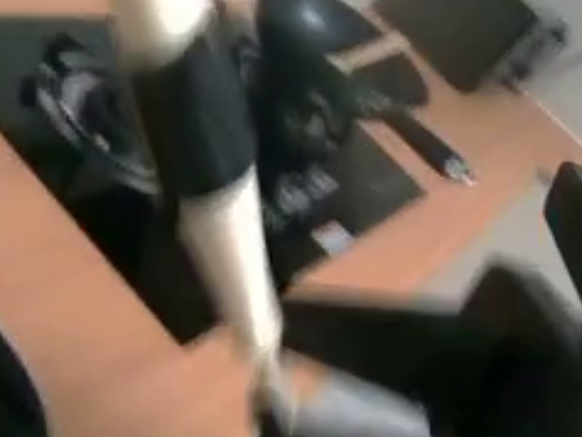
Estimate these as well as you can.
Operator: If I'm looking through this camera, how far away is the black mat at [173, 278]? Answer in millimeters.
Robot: Approx. 720 mm.
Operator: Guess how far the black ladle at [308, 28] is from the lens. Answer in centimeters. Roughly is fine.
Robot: Approx. 100 cm.
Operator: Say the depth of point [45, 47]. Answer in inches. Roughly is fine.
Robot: Approx. 31 in.
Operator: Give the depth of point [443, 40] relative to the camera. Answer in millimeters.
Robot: Approx. 1789 mm.
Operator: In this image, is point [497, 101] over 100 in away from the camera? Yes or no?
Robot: No.
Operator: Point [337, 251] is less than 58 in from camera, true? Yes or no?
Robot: Yes.
